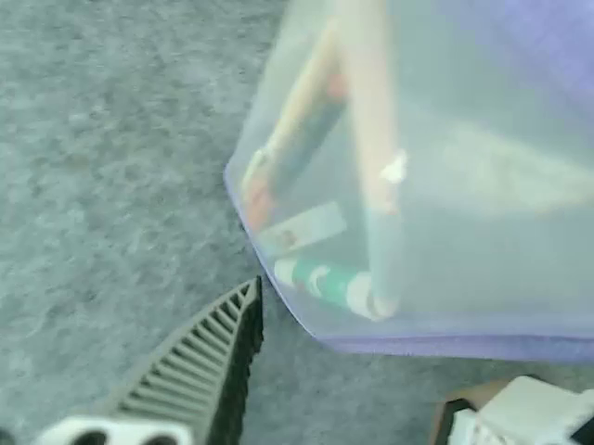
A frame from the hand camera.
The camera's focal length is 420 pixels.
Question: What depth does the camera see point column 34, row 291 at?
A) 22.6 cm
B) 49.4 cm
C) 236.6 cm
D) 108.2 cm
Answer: A) 22.6 cm

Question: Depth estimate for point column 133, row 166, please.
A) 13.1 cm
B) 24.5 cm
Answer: B) 24.5 cm

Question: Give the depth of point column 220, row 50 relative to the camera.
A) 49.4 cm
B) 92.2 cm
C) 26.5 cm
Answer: C) 26.5 cm

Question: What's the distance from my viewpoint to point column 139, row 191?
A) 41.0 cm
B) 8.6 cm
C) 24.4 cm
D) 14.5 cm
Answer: C) 24.4 cm

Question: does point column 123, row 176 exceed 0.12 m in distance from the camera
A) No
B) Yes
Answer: B) Yes

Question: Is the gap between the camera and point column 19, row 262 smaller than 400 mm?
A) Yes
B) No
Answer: A) Yes

